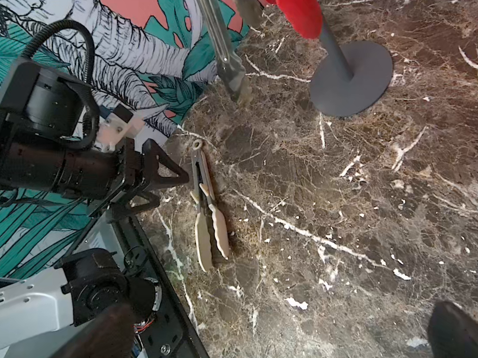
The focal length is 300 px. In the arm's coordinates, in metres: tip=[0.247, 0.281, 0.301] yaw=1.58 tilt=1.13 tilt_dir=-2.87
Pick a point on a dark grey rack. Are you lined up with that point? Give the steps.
Dark grey rack: pixel (352, 76)
Going straight down, the gripper lands at: (414, 351)
Gap right in the image ≈ -0.007 m
Gap up in the image ≈ 0.353 m
Image right, in the arm's axes = (cos(yaw), sin(yaw)) = (cos(1.58), sin(1.58)) = (-0.009, 1.000)
Image up, in the arm's axes = (-sin(yaw), cos(yaw)) = (-1.000, -0.009)
Move = gap right × image right + gap up × image up = -0.007 × (-0.009, 1.000) + 0.353 × (-1.000, -0.009) = (-0.353, -0.010) m
Target = tip + move = (0.247, 0.281) + (-0.353, -0.010) = (-0.106, 0.271) m
Length of the move = √((-0.353)² + (-0.010)²) = 0.353 m
Lined up (within 0.02 m)? 0.353 ≥ 0.02, so no
